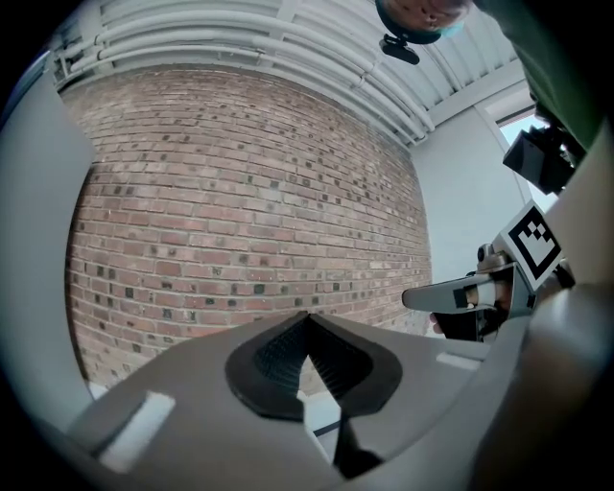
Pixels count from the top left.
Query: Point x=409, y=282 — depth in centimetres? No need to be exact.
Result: 101
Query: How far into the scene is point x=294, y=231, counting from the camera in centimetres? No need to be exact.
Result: 65
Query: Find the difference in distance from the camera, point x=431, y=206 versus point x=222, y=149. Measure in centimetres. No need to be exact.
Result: 76
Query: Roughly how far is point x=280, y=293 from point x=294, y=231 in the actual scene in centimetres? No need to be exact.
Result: 28
